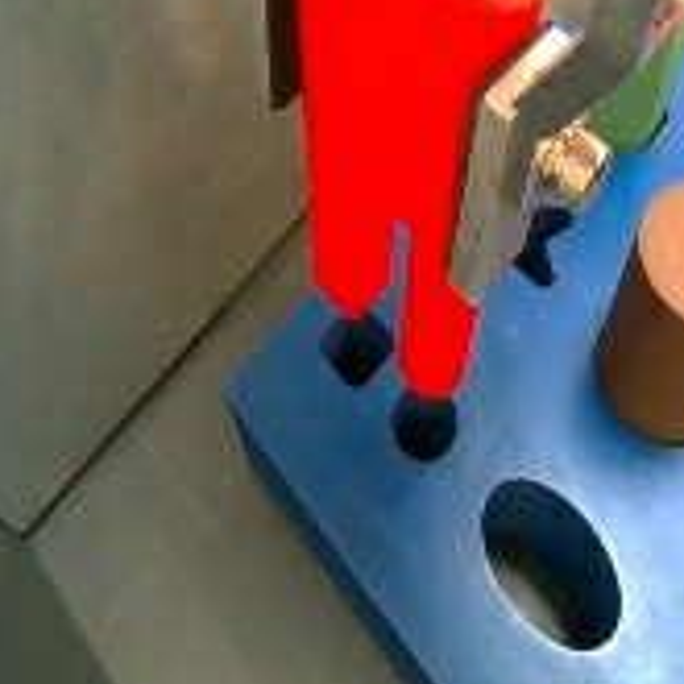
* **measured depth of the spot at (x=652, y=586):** 20 cm.
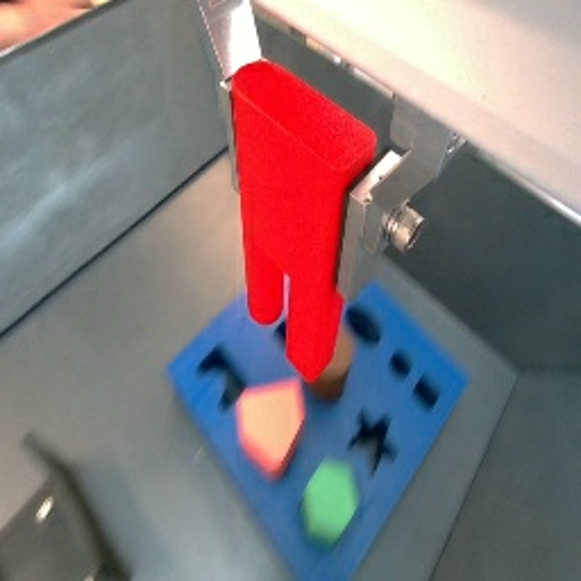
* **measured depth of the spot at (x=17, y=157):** 44 cm.
